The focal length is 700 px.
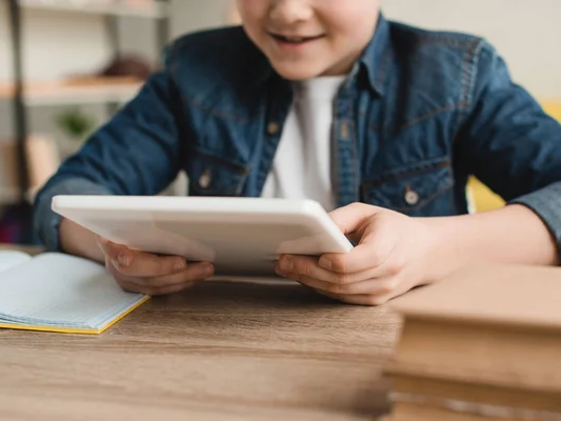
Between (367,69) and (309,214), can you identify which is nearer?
(309,214)

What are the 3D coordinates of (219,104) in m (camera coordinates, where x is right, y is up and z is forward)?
(-0.09, 0.16, 1.03)

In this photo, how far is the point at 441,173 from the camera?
97 centimetres

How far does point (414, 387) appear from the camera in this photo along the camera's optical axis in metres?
0.34

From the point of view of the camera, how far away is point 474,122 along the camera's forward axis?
95cm

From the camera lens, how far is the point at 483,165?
0.95m

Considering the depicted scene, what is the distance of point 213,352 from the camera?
50 cm

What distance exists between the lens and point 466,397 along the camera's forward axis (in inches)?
13.4

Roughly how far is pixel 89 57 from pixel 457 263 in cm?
288

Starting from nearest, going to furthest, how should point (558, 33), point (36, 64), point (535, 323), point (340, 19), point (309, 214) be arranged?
point (535, 323) < point (309, 214) < point (340, 19) < point (558, 33) < point (36, 64)

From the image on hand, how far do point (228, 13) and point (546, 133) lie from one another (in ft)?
6.16

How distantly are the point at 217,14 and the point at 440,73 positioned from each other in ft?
8.07

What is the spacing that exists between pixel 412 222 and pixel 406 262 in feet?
0.13

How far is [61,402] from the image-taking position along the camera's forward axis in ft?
1.34

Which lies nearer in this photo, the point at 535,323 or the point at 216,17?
the point at 535,323

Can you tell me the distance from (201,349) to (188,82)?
24.8 inches

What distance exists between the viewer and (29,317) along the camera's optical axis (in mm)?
582

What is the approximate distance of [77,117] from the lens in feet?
9.65

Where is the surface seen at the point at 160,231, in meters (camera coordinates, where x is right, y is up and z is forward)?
(-0.09, -0.02, 0.53)

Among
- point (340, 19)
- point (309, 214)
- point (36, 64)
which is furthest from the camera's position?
point (36, 64)

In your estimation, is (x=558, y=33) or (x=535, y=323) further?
(x=558, y=33)

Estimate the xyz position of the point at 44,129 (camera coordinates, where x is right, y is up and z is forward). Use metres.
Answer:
(-1.06, 0.36, 3.13)

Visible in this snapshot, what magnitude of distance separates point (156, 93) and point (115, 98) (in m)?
1.90
